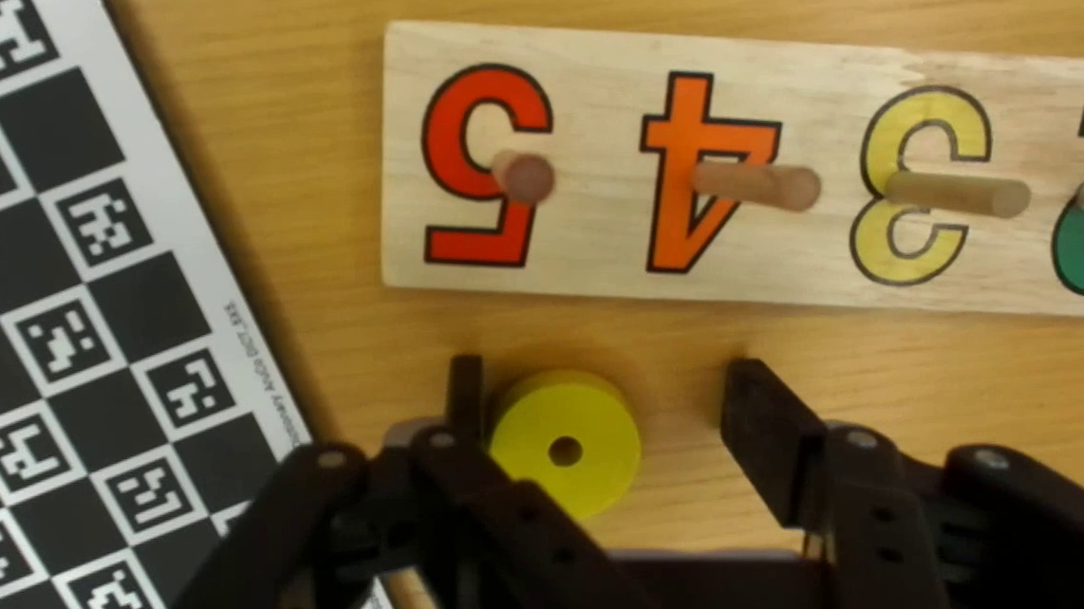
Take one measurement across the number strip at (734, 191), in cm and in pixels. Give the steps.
True span: about 5.3 cm
Edges: (729, 301), (742, 40)
Span in pixels = sqrt((742 - 729)^2 + (301 - 40)^2) = 261 px
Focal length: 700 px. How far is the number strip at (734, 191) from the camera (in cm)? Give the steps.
Distance from the camera = focal length * true span / span in pixels = 700 * 5.3 / 261 = 14.2 cm
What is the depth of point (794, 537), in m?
0.181
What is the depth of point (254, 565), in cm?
9.1
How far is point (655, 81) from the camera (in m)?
0.139
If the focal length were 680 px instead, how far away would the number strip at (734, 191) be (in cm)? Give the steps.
Distance from the camera = focal length * true span / span in pixels = 680 * 5.3 / 261 = 13.8 cm
